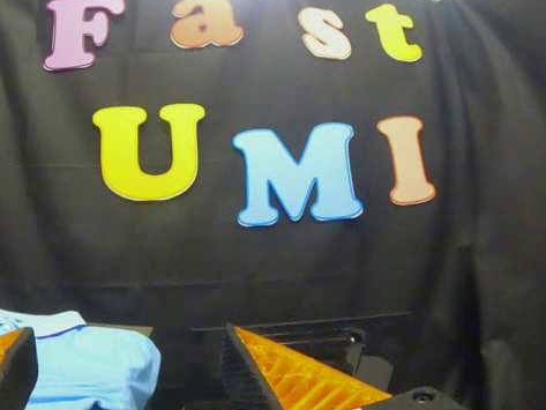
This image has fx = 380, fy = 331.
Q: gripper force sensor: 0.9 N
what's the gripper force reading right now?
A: it's 0.9 N
Q: So how far is the light blue shirt @ (x=83, y=359) from the point at (x=97, y=336) in cm?
A: 6.9 cm
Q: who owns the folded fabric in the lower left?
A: i can't tell who owns it from a photo.
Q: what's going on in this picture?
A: colorful cutout letters are stuck on a black cloth backdrop, with some light blue fabric at the lower left and orange and black gripper fingers along the bottom edge.
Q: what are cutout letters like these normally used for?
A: they're usually used to spell out words on a wall or display.
